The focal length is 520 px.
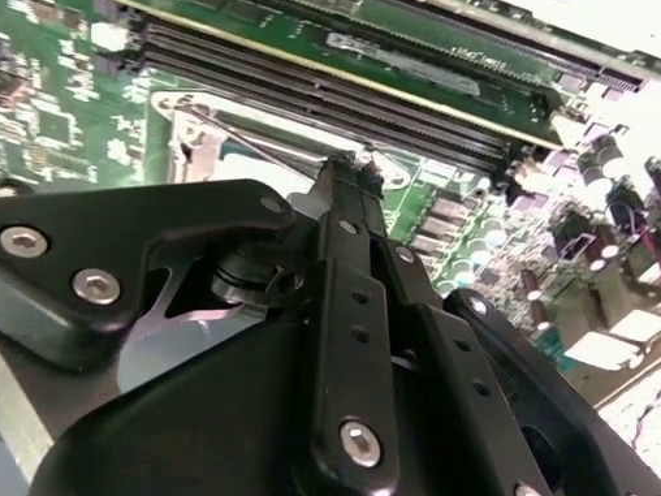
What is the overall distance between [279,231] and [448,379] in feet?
0.152

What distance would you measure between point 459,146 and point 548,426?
0.114 m

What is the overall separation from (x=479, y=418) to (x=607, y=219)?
0.156 m

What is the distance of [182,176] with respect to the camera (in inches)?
8.27

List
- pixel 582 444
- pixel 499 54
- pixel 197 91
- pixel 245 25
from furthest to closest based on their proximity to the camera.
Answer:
pixel 197 91
pixel 499 54
pixel 245 25
pixel 582 444

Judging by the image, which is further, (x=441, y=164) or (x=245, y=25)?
(x=441, y=164)

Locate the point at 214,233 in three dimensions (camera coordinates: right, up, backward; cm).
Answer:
(-2.2, 0.3, -9.7)

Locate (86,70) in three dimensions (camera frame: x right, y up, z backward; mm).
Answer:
(-91, 66, -185)

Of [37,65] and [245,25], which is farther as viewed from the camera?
[37,65]

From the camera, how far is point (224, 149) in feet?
0.637

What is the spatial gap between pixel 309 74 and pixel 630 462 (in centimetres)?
13.6

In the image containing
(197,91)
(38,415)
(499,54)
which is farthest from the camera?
(197,91)

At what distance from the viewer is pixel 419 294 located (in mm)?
113

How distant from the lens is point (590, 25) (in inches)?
3.49

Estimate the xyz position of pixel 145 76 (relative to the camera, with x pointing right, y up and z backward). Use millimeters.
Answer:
(-68, 63, -184)

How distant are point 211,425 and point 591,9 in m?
0.089

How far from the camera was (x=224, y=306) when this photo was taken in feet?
0.349

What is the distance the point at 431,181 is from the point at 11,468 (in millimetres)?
203

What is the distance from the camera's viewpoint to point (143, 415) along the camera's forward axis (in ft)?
0.200

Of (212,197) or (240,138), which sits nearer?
(212,197)

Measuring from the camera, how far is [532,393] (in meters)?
0.103

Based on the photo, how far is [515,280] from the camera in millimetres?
234

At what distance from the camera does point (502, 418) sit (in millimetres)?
80
